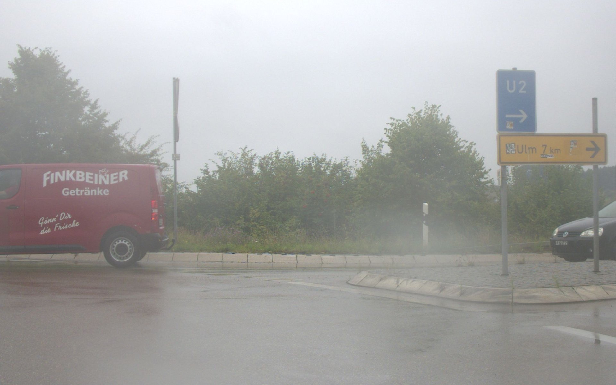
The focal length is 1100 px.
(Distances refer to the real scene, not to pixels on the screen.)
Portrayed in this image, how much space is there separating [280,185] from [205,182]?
6.01m

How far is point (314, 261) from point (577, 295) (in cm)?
931

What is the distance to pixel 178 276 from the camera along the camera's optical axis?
58.9 ft

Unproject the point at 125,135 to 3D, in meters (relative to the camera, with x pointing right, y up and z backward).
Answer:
(-5.12, 1.51, -31.16)

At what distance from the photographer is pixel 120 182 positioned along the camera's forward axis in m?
20.2

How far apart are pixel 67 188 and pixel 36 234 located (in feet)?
3.25

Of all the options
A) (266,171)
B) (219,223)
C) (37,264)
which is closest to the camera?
(37,264)

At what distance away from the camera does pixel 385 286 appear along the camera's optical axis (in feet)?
52.0

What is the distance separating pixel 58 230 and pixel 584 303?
10060 millimetres

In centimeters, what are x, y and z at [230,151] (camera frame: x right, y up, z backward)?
(-263, 128, -3822)

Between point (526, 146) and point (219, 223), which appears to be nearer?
point (526, 146)

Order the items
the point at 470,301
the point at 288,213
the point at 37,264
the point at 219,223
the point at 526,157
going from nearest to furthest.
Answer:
the point at 470,301
the point at 526,157
the point at 37,264
the point at 219,223
the point at 288,213

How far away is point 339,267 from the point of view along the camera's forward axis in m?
22.8

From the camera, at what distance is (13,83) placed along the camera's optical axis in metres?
30.4

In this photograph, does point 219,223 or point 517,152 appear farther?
point 219,223

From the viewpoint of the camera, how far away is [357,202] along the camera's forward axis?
38.5 m

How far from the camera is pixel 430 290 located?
15.0m

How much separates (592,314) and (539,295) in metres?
0.68

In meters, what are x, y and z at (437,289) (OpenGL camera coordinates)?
(1.77, -1.34, -14.78)

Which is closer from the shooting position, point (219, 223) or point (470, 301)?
point (470, 301)

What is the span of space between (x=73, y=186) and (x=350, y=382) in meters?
12.3

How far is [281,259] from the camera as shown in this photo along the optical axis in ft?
73.9

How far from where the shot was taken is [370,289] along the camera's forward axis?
15.9m
